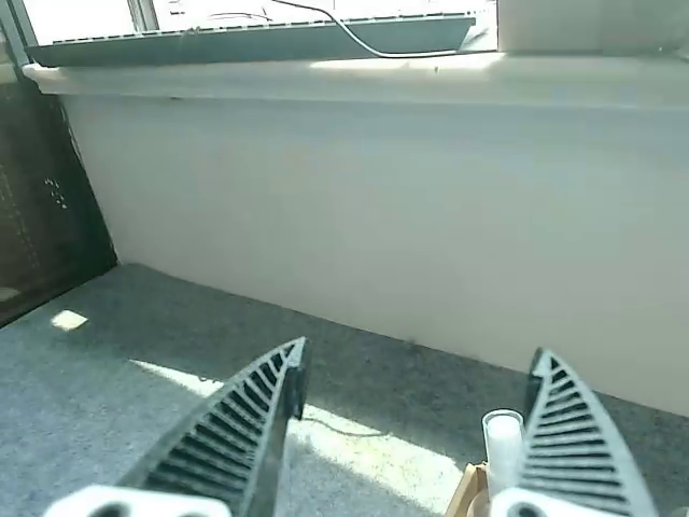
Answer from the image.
lens-to-spot at pixel <335, 138> distance:
41.5 centimeters
measured distance the spot at pixel <118, 441> to the pale wall at pixel <355, 214>:
28.2 centimeters
Euclidean distance the spot at pixel <505, 344> to the spot at pixel <669, 494>:
15.6 centimeters
the pale wall at pixel <355, 214> depth estimate:
44.7 centimeters
